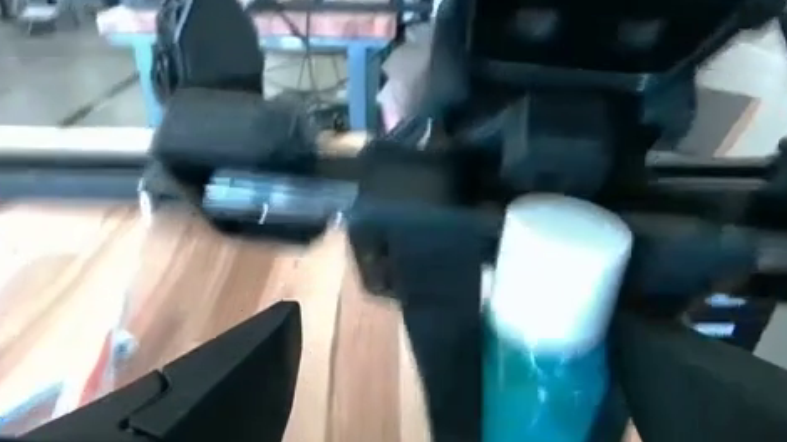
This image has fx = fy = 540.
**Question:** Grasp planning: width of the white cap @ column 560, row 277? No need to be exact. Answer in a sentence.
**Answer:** The physical width of the white cap @ column 560, row 277 comes out to 23 mm.

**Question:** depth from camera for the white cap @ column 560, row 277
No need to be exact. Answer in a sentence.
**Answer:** Looking through the camera, the white cap @ column 560, row 277 is about 96 mm away.

